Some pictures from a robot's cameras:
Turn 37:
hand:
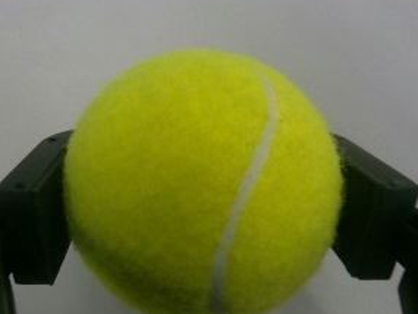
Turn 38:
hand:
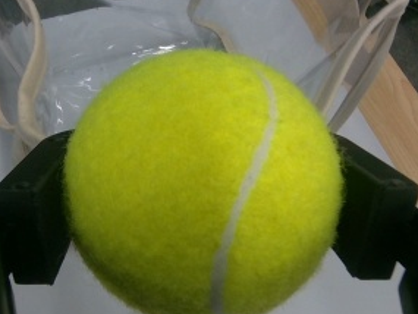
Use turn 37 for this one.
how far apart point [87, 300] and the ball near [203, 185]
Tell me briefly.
Roughly 3.7 in.
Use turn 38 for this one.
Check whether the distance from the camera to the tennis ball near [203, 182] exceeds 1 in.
yes
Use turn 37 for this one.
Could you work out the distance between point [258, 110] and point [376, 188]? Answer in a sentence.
I'd say 1.3 in.
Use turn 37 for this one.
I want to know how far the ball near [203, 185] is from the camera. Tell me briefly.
About 2.3 in from the camera.
